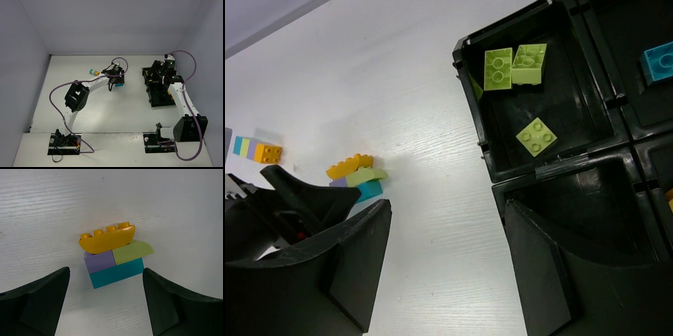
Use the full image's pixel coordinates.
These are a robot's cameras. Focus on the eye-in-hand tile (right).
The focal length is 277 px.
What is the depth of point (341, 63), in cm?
43.6
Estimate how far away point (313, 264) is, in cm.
6.8
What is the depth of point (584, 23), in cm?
23.4
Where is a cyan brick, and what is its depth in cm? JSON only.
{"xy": [659, 63], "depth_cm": 25.8}
